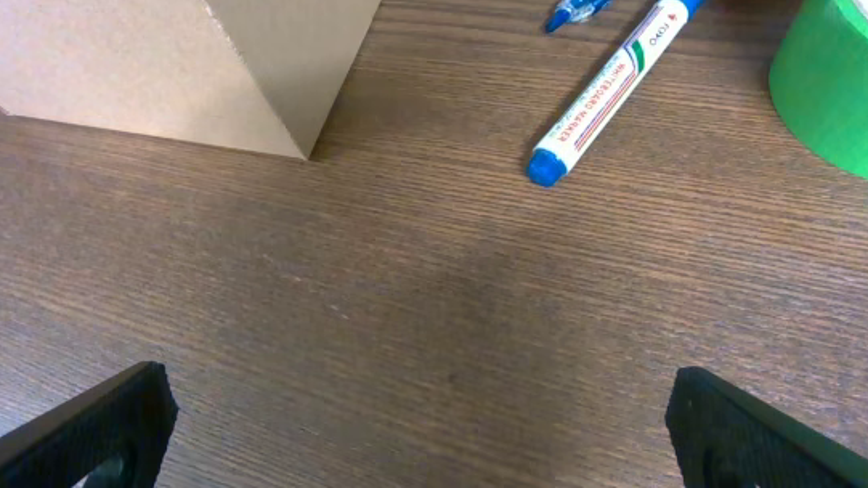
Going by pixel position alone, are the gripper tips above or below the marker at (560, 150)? Below.
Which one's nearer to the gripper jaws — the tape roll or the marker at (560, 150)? The marker.
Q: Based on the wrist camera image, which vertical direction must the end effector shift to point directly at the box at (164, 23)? Up.
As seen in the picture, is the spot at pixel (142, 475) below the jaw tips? Yes.
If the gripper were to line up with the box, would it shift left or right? Left.
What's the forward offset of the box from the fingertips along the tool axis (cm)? Approx. 10.8 cm.
